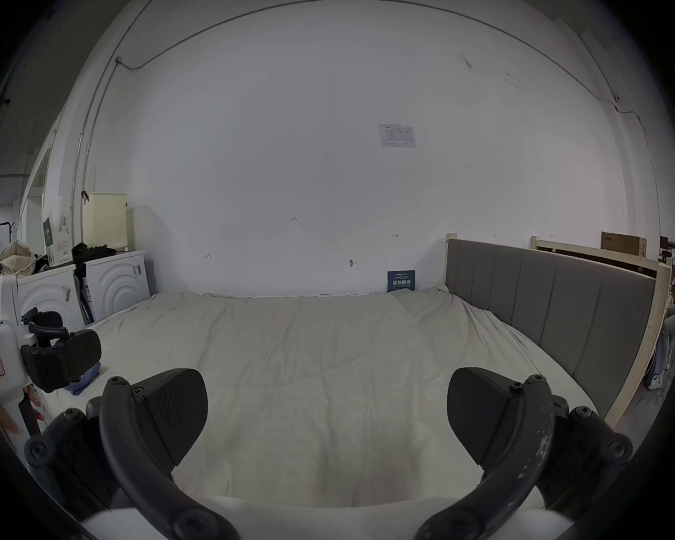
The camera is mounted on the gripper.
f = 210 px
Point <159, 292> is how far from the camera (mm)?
1373
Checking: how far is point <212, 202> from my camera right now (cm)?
123.1
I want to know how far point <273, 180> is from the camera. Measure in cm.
120.0
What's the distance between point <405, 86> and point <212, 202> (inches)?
60.4
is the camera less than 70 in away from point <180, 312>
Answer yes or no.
Yes
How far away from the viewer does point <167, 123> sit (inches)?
43.3
